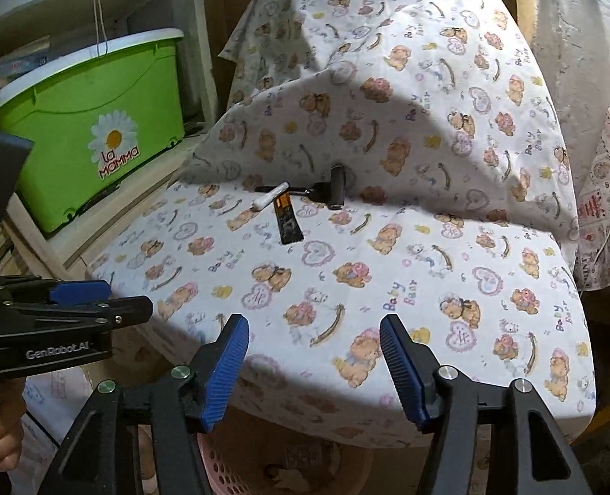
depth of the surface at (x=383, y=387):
15.5 cm.
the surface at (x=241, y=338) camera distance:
10.5 cm.
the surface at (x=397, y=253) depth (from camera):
24.9 cm.
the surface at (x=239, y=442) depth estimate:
37.6 cm.
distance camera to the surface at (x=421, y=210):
29.6 cm.
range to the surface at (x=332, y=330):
19.4 cm.
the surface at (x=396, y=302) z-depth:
20.7 cm.
